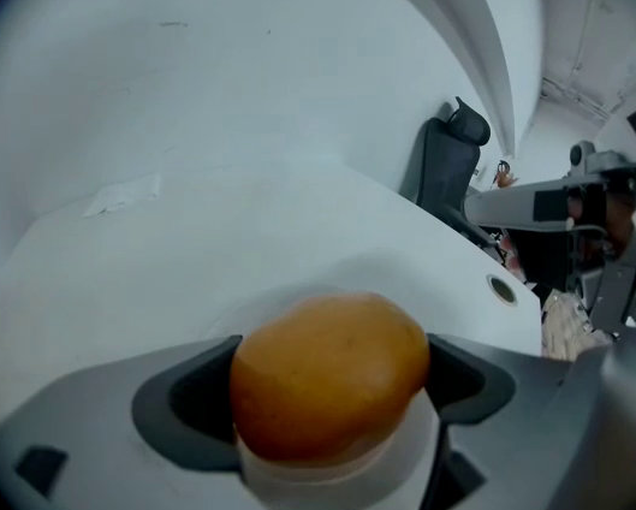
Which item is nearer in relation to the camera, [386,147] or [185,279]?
[185,279]

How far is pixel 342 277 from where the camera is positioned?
0.589ft

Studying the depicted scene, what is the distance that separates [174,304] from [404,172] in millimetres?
859

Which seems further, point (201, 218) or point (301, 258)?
point (201, 218)

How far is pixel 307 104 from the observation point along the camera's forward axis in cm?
34.3

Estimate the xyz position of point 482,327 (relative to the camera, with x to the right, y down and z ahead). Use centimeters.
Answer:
(18.2, 8.5, 14.8)

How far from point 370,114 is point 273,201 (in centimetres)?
43.2

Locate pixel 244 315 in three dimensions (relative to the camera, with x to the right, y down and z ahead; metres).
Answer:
(-0.056, 0.046, 0.133)

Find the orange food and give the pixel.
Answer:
(328, 375)

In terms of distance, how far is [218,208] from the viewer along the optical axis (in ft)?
0.76

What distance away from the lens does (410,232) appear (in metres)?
0.27

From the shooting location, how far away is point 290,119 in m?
0.35

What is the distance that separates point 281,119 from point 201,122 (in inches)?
6.59

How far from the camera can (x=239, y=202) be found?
251 mm

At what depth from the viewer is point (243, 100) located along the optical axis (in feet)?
0.91

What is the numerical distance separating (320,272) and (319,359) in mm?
114

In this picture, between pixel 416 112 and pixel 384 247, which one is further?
pixel 416 112

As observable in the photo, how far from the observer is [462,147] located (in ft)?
2.11
